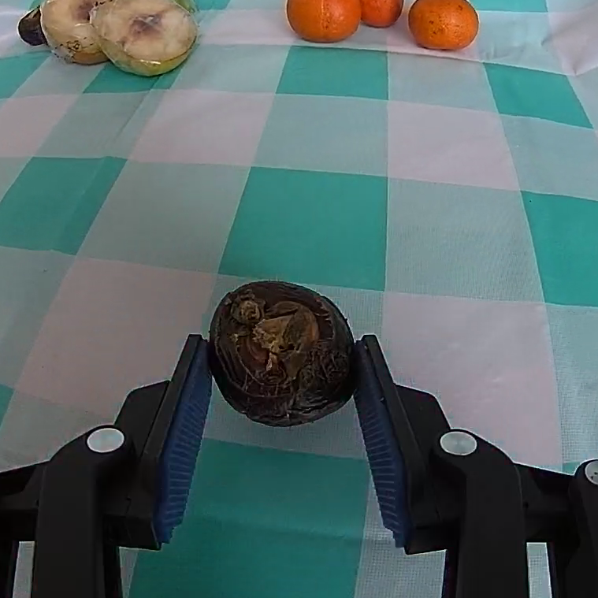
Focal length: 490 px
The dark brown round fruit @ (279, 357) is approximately 3.4cm in width.
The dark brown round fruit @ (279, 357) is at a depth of 10.8cm.
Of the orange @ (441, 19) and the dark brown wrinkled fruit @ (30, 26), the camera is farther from the dark brown wrinkled fruit.
